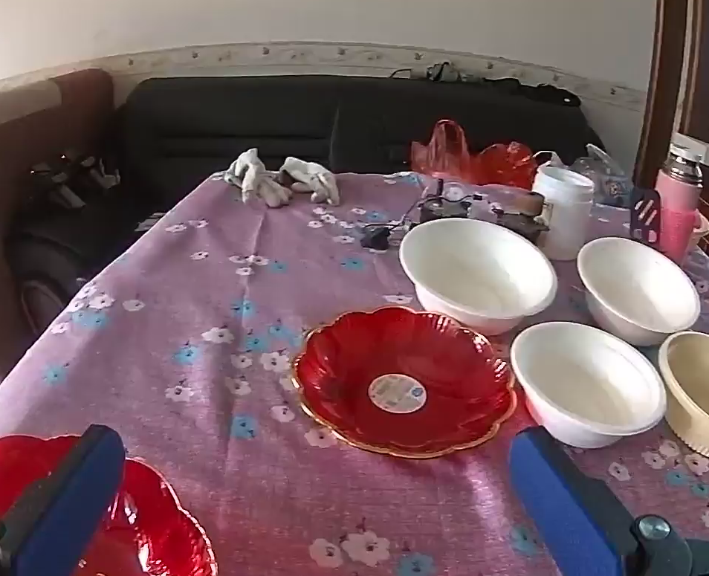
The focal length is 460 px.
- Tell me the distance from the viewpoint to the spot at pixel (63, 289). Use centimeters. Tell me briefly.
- Maybe 118 cm.
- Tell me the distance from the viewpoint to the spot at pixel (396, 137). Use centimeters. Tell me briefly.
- Maybe 152 cm.
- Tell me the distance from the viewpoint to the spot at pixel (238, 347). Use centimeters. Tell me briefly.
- Maybe 38 cm.
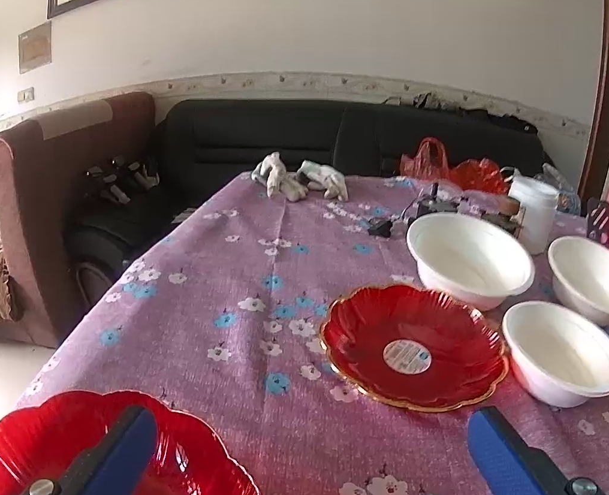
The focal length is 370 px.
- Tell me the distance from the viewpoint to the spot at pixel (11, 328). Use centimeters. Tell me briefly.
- Maybe 122 cm.
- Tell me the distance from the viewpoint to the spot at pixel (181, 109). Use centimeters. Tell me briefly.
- Maybe 162 cm.
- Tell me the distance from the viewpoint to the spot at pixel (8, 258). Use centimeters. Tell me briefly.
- Maybe 106 cm.
